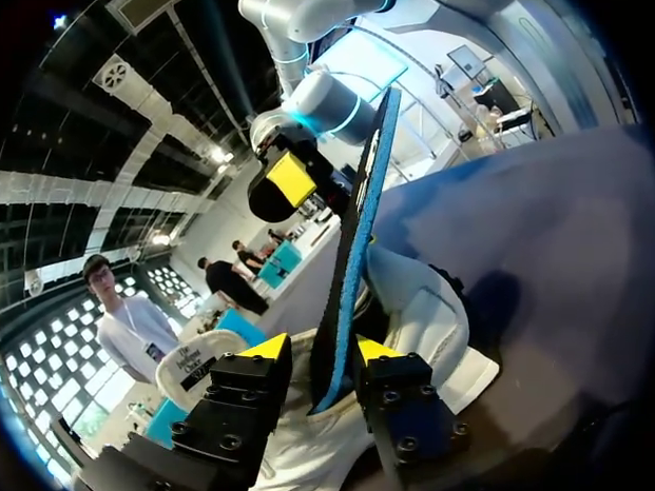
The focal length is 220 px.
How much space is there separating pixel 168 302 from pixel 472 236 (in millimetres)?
8230

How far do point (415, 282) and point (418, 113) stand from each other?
339.4 cm

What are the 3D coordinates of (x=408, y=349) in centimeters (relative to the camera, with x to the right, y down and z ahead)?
(4.1, 5.2, 9.8)

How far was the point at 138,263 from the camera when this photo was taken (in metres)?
5.578

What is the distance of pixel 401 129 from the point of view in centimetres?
306.7

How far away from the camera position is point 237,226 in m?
6.639

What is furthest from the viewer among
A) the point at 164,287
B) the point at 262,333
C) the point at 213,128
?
the point at 164,287

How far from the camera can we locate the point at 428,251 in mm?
287

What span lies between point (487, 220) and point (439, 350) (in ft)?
0.638

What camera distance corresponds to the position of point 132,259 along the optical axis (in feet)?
16.544

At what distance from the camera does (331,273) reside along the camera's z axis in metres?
0.588

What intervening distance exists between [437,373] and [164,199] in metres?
6.701

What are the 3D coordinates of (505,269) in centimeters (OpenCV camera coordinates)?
(16.0, 2.0, 15.3)

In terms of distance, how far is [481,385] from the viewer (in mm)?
97

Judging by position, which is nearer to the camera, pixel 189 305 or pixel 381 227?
pixel 381 227

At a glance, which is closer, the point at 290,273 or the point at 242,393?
the point at 242,393

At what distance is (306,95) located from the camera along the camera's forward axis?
312 millimetres

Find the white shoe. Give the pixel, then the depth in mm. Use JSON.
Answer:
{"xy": [421, 322], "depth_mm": 102}

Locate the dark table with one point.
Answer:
(561, 235)

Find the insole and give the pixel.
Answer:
[358, 218]
